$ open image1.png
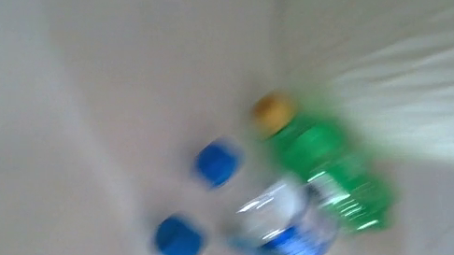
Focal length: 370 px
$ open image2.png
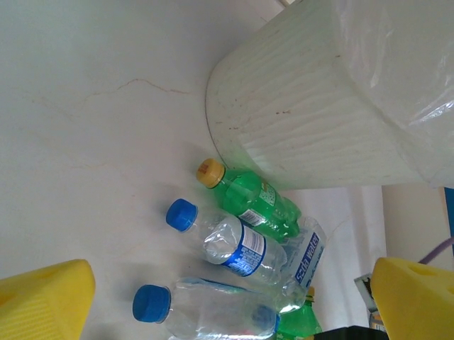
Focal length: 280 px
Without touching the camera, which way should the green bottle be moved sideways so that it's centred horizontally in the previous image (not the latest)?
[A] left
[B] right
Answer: [A] left
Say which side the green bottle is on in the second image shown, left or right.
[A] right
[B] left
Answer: [A] right
